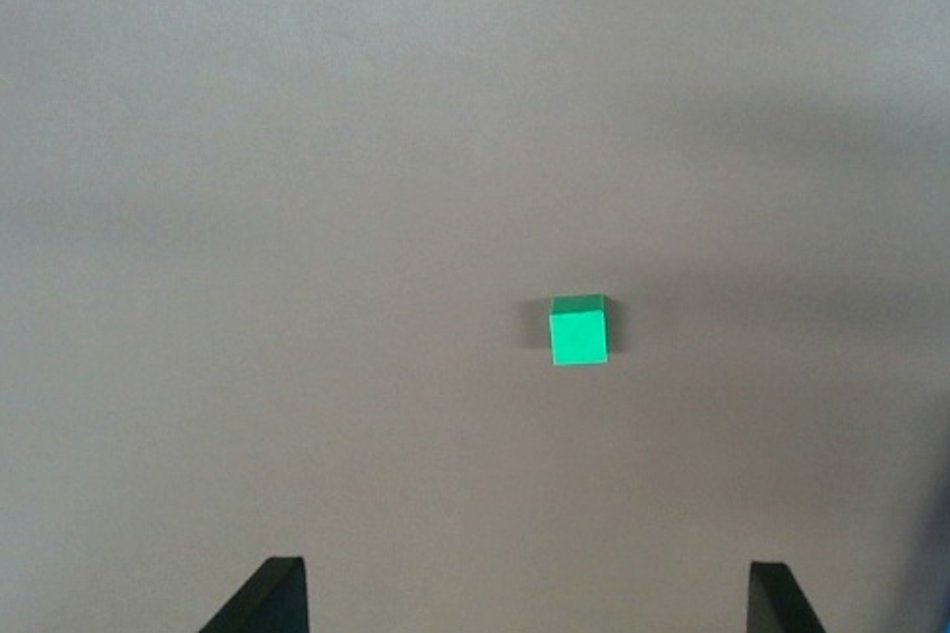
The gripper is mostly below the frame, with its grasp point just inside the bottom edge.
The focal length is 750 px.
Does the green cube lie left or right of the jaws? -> right
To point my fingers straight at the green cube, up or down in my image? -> up
